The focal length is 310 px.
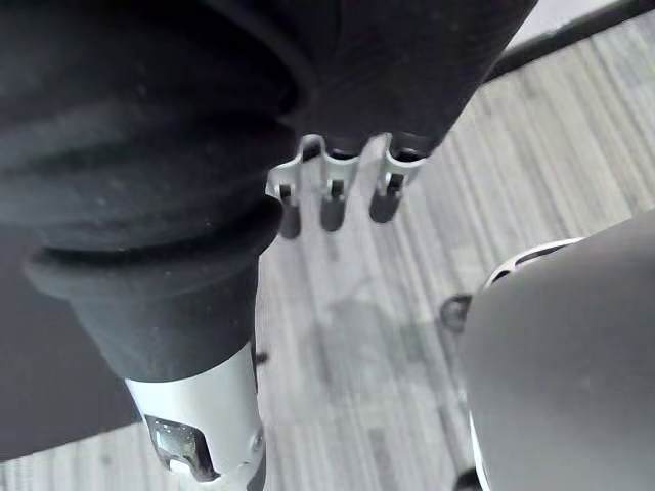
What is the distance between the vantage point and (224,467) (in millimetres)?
80

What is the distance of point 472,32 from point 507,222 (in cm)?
59.1

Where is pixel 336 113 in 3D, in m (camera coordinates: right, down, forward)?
(0.005, -0.036, 0.077)

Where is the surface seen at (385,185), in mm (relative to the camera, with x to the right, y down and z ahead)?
(36, -38, 162)

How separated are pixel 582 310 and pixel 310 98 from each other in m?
0.130

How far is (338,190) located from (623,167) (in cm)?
62.7

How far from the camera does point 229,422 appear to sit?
0.077 meters

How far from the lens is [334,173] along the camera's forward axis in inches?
5.67

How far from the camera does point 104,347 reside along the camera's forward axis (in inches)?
2.42

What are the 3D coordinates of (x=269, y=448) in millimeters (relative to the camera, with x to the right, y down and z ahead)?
(-95, 389, 630)

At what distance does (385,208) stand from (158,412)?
0.152 meters

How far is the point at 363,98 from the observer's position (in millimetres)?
73

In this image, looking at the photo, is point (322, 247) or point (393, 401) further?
point (322, 247)

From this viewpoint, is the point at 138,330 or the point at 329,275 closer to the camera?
the point at 138,330

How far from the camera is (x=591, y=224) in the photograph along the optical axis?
0.517m

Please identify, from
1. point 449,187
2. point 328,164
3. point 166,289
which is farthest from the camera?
point 449,187

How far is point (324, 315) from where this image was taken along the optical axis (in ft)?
2.109

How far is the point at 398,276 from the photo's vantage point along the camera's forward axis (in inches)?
23.91

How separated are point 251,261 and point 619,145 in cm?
72.6

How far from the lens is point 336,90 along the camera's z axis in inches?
2.64

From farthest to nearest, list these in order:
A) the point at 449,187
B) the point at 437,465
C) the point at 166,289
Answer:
the point at 449,187
the point at 437,465
the point at 166,289

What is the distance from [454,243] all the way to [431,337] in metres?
0.179

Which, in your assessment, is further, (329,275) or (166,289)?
(329,275)
